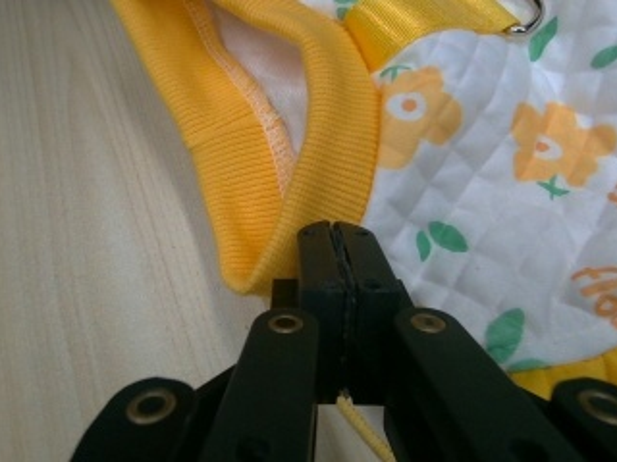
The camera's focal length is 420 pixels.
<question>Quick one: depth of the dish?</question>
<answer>I don't see any dish in this image.</answer>
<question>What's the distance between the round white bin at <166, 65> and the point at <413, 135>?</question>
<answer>I can't answer that: there isn't a round white bin in the photo.</answer>
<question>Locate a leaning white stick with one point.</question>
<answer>This photo doesn't show any leaning white stick.</answer>
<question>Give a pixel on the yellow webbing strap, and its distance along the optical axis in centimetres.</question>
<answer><413, 25>, 13.7 cm</answer>
